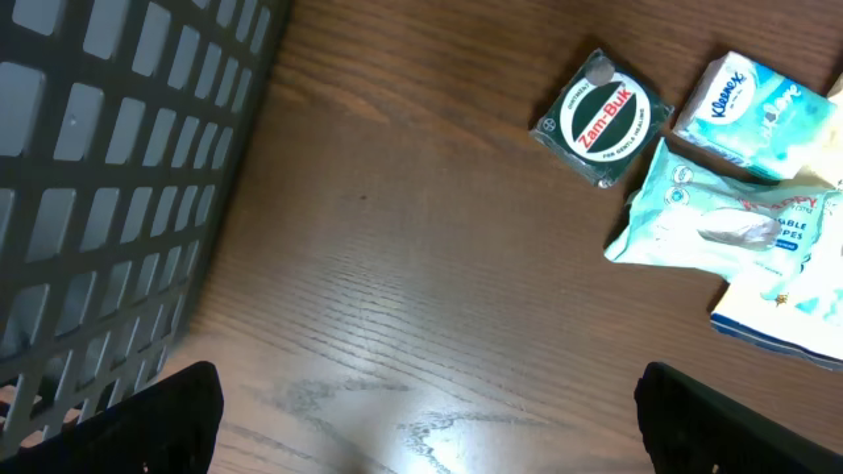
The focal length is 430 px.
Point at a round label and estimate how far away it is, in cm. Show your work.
Position in the image: (603, 113)
Endpoints: (560, 117), (650, 117)
Apparent size = 650 - 560 = 90 px
True size: about 5.5 cm
Distance from the camera = focal length * true size / apparent size = 430 * 5.5 / 90 = 26.3 cm
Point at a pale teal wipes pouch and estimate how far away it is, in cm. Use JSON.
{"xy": [694, 206], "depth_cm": 25.9}
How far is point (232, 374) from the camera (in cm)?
32.1
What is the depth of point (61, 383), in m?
0.180
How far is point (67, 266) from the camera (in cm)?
15.8
